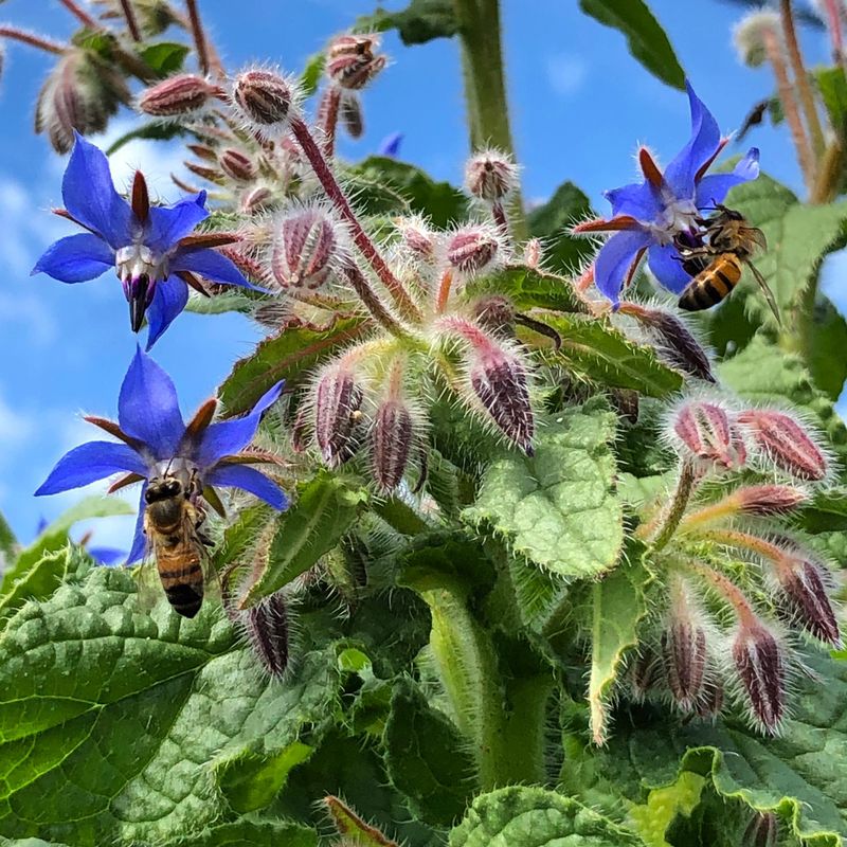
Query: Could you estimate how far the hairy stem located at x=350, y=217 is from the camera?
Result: Relative to the camera, the hairy stem located at x=350, y=217 sits at a depth of 17.4 centimeters.
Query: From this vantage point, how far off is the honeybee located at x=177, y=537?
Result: The estimated depth of the honeybee located at x=177, y=537 from the camera is 17.1 centimeters.
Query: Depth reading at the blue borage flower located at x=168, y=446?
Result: From where the picture was taken, the blue borage flower located at x=168, y=446 is about 16.9 centimeters away.
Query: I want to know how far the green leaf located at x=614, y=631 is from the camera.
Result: The image puts the green leaf located at x=614, y=631 at a depth of 16.0 centimeters.
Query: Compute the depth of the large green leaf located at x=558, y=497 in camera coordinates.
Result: From the lens, the large green leaf located at x=558, y=497 is about 15.9 centimeters away.
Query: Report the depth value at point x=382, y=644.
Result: The camera sees point x=382, y=644 at a depth of 18.0 centimeters.
